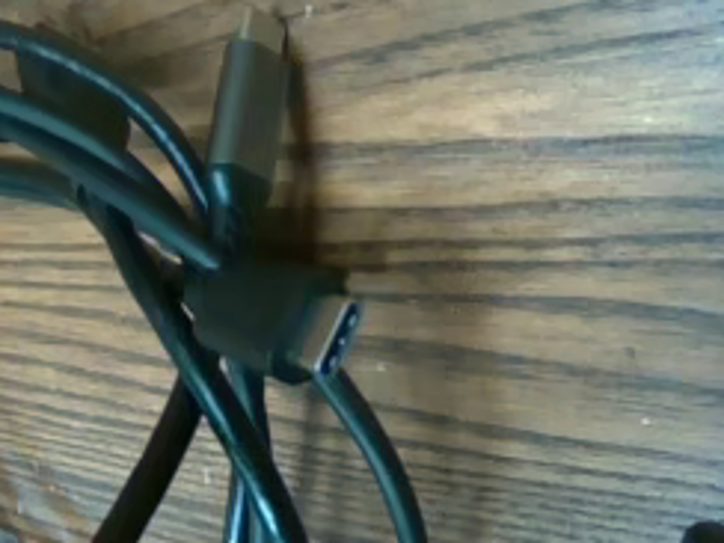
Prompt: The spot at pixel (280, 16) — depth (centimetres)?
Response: ~14.9 centimetres

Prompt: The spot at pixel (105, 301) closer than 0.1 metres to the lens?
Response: No

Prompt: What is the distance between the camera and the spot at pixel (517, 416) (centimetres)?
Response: ~14.1 centimetres

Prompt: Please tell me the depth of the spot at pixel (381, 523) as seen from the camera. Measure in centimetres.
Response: ~15.9 centimetres

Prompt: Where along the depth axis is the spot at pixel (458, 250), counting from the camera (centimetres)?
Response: ~14.0 centimetres

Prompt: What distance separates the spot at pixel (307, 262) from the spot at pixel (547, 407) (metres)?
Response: ~0.044 metres

